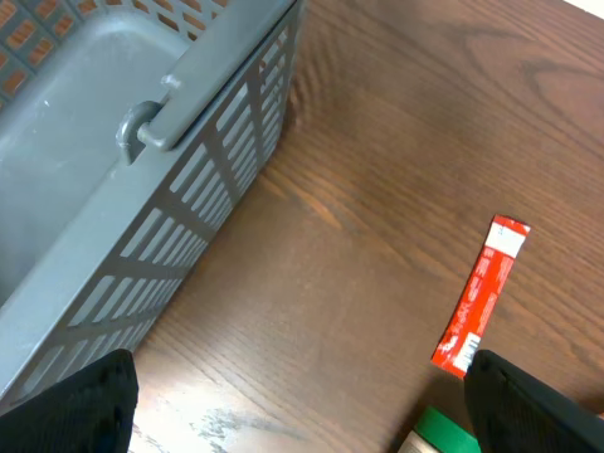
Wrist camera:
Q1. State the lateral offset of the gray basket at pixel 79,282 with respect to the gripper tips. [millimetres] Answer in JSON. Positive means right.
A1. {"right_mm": -70}

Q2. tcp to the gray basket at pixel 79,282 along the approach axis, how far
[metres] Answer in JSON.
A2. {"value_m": 0.039}

